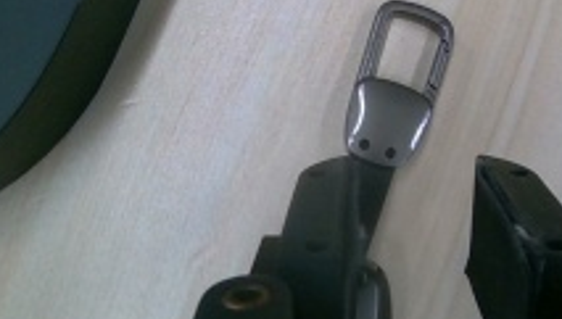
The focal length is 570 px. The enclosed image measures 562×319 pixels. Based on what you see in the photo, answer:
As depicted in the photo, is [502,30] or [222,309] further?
[502,30]

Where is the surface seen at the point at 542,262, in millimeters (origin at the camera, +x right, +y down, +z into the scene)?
(34, 13, 71)

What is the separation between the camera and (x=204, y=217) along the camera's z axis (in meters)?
0.15

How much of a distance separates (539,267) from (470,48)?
0.09 m

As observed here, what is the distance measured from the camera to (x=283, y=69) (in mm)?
153

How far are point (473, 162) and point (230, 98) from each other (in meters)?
0.07

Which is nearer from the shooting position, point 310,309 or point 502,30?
point 310,309

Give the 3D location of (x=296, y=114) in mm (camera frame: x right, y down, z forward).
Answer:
(5, -12, 152)

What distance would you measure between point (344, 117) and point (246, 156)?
2.8 centimetres

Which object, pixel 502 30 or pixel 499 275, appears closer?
pixel 499 275

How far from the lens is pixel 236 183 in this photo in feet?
0.50

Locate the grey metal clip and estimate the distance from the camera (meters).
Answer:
(399, 88), 0.143 meters

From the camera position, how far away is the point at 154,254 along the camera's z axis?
15.5 cm

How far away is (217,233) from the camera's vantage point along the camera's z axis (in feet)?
0.51

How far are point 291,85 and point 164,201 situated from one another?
0.04 metres

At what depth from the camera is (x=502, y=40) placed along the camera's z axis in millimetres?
148

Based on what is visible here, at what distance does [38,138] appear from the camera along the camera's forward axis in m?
0.14

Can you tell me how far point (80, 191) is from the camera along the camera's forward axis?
156 millimetres
